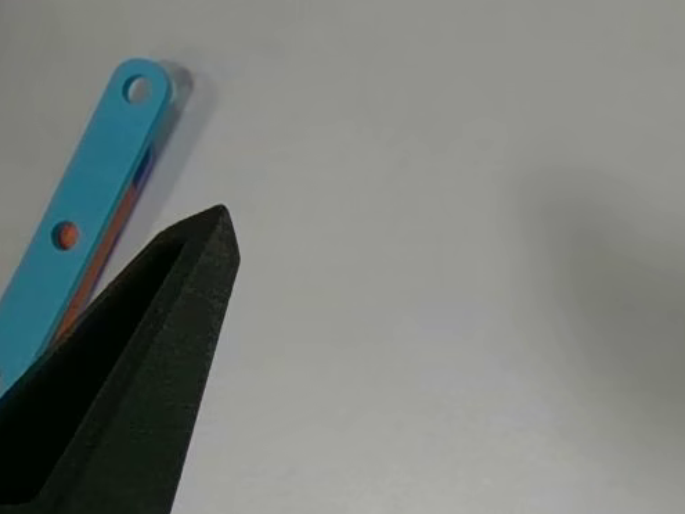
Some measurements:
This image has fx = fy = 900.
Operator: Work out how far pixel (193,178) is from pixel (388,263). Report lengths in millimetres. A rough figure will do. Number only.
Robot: 70
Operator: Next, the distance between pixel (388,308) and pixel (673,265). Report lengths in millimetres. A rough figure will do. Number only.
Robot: 84
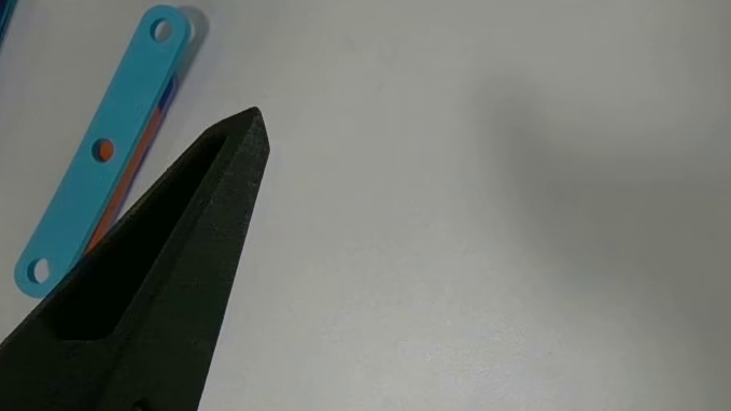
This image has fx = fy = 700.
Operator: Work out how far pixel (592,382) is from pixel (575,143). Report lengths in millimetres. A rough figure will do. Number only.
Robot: 81
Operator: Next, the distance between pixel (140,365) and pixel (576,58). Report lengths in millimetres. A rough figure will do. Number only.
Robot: 193
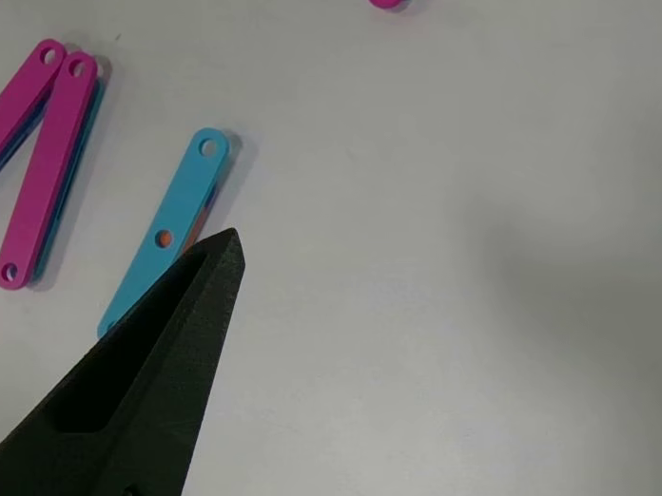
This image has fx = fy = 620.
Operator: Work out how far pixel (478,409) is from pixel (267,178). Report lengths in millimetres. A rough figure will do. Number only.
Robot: 153
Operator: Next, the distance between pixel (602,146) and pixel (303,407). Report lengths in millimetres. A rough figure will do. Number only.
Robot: 185
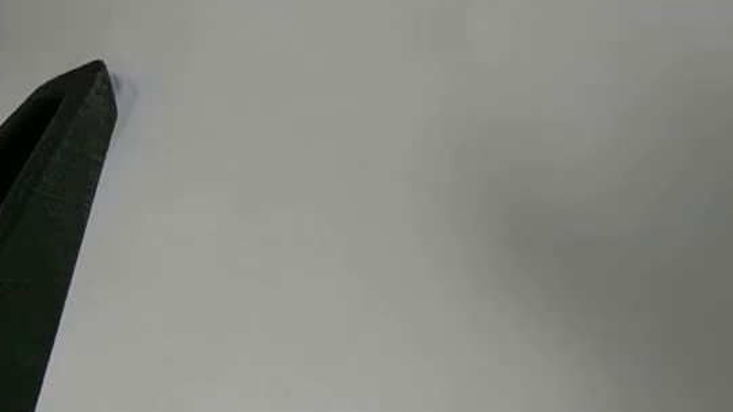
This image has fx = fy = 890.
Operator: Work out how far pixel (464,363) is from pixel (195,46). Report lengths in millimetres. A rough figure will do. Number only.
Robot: 182
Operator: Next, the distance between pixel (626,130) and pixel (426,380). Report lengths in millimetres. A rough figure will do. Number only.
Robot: 131
